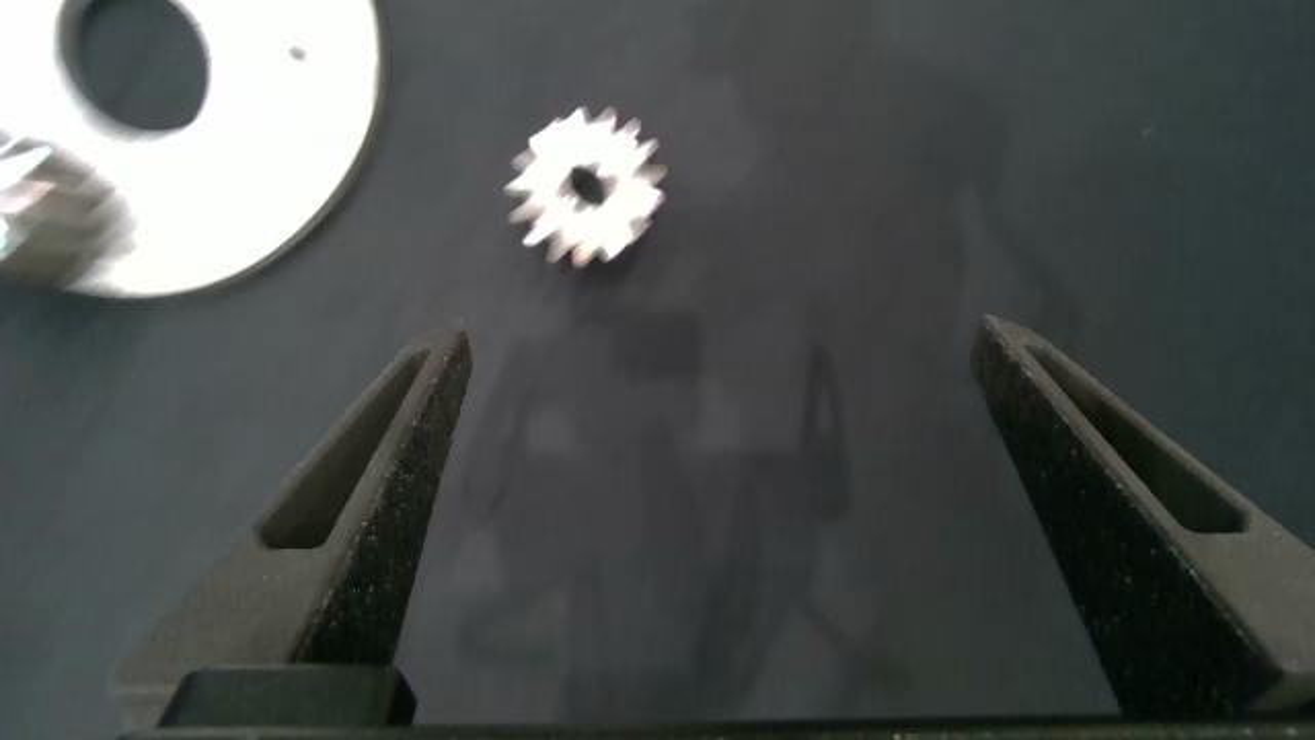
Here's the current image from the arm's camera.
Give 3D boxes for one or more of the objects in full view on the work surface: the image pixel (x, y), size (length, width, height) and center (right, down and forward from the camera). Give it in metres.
- small metal gear: [586, 186], [0.046, 0.041, 0.023], [-0.021, -0.055, 0.208] m

